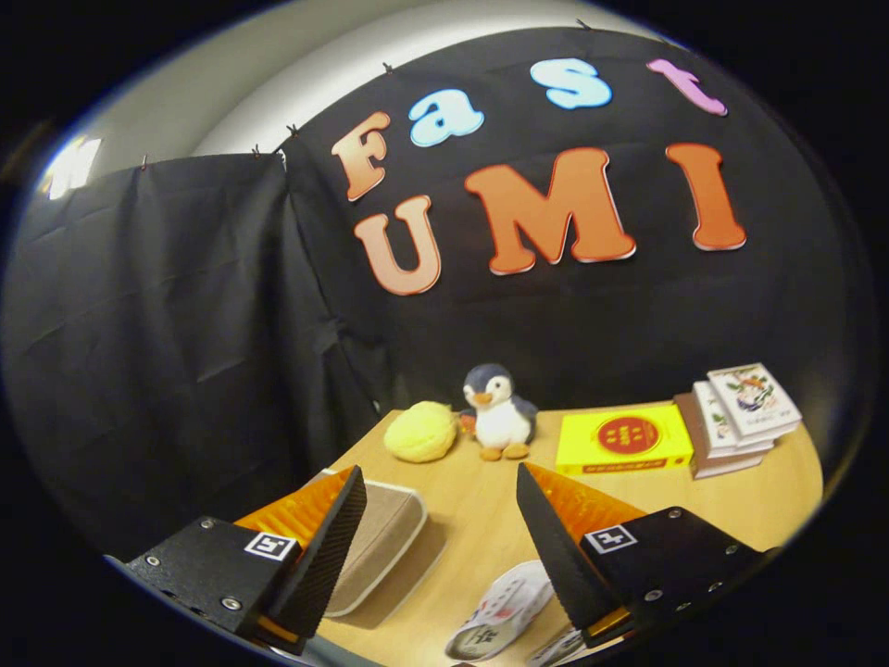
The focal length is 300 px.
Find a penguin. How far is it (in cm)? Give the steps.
Pixel: (498, 409)
Endpoints: (475, 418), (532, 403)
Size in pixels = sqrt((532 - 475)**2 + (418 - 403)**2) = 59 px
Actual size ~ 12.5 cm
Distance = focal length * actual size / size in pixels = 300 * 12.5 / 59 = 63.6 cm
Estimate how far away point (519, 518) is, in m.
0.421
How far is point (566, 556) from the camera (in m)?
0.067
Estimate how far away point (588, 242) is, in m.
0.612
